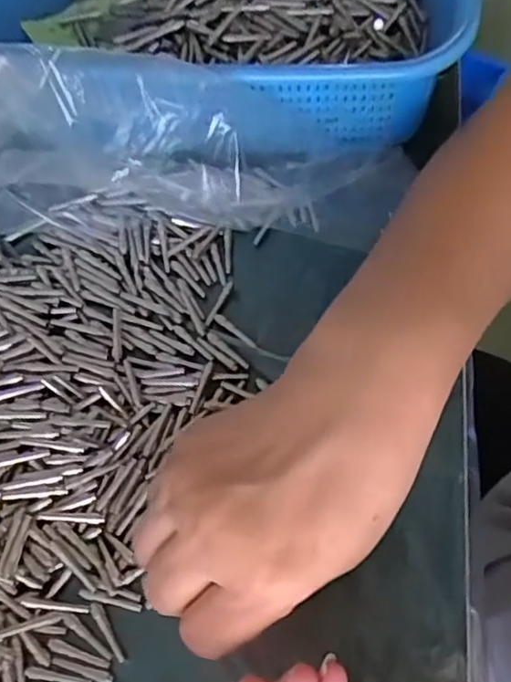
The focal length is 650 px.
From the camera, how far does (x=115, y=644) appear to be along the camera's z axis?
0.906ft

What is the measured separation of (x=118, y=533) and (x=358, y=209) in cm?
21.6

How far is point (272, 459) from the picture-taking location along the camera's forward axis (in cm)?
22.3

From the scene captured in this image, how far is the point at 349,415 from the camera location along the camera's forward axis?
225mm

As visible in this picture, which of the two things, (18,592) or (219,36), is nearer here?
(18,592)

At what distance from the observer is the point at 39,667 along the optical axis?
27.2 cm

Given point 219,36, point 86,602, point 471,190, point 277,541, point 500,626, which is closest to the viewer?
point 277,541

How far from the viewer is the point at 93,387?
33.9cm

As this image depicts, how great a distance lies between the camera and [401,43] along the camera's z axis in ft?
1.433

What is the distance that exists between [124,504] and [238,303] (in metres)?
0.127

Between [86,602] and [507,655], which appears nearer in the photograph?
[86,602]

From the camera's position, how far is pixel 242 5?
17.67 inches

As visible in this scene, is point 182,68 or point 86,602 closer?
point 86,602

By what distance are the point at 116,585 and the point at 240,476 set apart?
106mm

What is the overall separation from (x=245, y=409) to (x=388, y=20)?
0.309 m

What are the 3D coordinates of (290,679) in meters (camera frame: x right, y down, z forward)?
(0.012, 0.116, 0.206)

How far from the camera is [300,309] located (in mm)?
352

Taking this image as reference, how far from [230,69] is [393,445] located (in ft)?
0.715

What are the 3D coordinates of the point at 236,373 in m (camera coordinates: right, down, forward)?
(-0.009, 0.019, 0.339)

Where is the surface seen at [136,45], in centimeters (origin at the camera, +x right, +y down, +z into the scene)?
(-7.6, -18.7, 46.8)

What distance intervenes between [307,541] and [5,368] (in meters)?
0.197

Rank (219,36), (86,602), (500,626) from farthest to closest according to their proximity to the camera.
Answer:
(219,36)
(500,626)
(86,602)

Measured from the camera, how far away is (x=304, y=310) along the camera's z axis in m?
0.351
